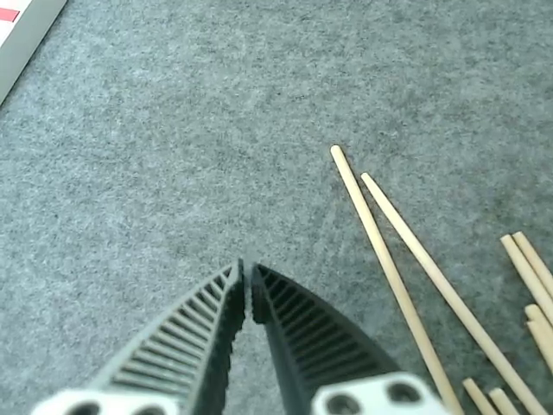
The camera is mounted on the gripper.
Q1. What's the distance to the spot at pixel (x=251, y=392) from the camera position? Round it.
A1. 18 cm

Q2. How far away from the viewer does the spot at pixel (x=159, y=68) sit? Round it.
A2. 26 cm

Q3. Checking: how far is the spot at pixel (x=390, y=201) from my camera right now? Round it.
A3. 20 cm

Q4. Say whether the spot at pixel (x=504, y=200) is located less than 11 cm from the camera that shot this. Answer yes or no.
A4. no

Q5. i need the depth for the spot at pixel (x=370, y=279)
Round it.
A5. 19 cm

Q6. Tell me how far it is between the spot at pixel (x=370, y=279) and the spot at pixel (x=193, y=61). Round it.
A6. 17 cm

